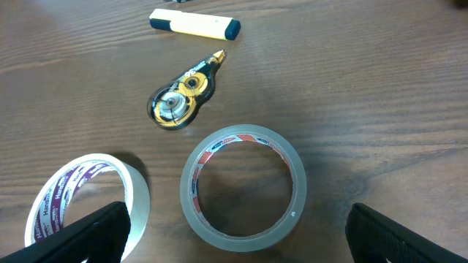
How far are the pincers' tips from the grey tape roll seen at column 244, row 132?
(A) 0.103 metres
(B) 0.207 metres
A

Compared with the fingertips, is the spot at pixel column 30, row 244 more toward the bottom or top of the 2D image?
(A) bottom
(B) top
A

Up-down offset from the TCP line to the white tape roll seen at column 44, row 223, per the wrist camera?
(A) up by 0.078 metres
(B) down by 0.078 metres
B

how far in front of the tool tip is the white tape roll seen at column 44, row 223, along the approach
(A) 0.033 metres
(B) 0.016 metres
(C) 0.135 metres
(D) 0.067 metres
D

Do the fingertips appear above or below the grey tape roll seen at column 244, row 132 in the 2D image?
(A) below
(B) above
A

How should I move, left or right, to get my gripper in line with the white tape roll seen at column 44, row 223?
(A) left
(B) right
A

